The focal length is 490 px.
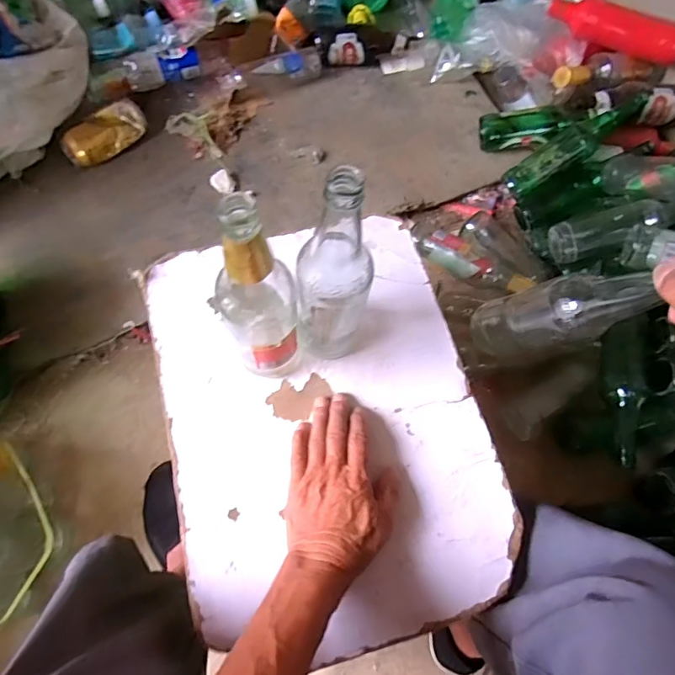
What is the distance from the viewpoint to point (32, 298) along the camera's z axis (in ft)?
2.72

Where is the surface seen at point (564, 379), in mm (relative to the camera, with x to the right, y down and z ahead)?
(363, 67, 780)

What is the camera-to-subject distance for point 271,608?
1.254 ft

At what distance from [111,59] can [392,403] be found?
0.86 metres

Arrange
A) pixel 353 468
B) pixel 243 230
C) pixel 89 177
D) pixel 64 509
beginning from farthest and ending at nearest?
pixel 89 177 → pixel 64 509 → pixel 353 468 → pixel 243 230

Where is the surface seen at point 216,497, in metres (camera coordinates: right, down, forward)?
(-0.121, 0.161, 0.489)

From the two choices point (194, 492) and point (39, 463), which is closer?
point (194, 492)

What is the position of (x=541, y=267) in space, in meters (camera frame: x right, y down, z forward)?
(0.364, -0.125, 0.867)

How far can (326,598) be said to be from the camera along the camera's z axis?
39.4 cm

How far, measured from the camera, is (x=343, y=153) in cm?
95.1

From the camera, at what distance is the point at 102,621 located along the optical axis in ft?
1.36

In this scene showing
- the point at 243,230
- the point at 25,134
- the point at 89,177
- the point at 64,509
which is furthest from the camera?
the point at 89,177

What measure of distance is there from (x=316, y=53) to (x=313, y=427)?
2.706 ft

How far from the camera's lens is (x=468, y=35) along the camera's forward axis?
97.4 cm

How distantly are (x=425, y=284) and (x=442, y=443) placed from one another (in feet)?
0.62

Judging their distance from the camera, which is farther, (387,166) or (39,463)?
(387,166)

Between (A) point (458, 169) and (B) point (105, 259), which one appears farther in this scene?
(A) point (458, 169)

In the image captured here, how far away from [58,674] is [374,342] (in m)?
0.39

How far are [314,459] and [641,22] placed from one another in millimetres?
932

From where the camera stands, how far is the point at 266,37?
95.3 centimetres

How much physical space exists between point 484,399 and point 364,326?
0.990 feet

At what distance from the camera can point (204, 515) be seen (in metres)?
0.48

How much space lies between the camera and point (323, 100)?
1016 millimetres
